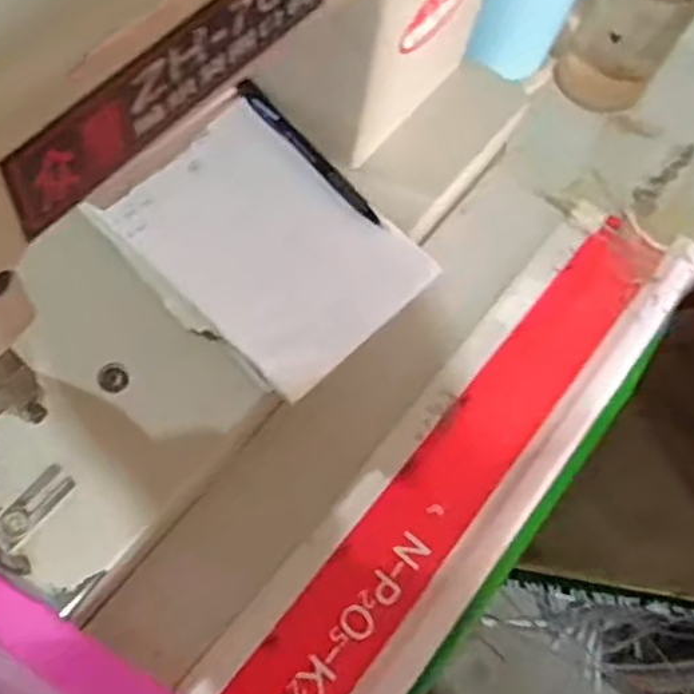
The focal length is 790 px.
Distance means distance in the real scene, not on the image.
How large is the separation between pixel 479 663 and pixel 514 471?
0.683m

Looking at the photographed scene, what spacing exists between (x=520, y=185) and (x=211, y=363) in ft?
0.899

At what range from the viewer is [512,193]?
1.898 ft

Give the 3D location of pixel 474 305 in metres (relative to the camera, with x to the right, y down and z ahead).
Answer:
(0.080, -0.028, 0.537)

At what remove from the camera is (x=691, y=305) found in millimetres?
1083

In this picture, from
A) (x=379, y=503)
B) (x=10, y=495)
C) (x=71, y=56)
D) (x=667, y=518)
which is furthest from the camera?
(x=667, y=518)

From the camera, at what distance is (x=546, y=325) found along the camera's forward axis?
1.776ft

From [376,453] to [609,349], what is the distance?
0.548 ft

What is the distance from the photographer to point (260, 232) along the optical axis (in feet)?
1.556

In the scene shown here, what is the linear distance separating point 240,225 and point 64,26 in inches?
9.83

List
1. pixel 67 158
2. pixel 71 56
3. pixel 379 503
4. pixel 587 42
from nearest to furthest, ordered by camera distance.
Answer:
1. pixel 71 56
2. pixel 67 158
3. pixel 379 503
4. pixel 587 42

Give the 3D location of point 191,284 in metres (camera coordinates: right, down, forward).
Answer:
(-0.091, -0.037, 0.451)

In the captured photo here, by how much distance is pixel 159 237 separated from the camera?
0.459 m

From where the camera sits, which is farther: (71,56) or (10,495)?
(10,495)

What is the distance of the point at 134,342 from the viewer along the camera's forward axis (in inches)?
17.17

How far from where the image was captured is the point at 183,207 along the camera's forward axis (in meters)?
0.472

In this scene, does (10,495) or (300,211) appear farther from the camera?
(300,211)

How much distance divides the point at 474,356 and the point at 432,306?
1.62 inches

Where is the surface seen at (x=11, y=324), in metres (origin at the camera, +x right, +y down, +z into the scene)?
(-0.120, -0.008, 0.270)

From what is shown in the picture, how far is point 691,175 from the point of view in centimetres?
60.6

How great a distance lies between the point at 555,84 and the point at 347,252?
266 millimetres

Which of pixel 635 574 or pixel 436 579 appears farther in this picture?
pixel 635 574

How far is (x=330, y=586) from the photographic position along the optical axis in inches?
17.70
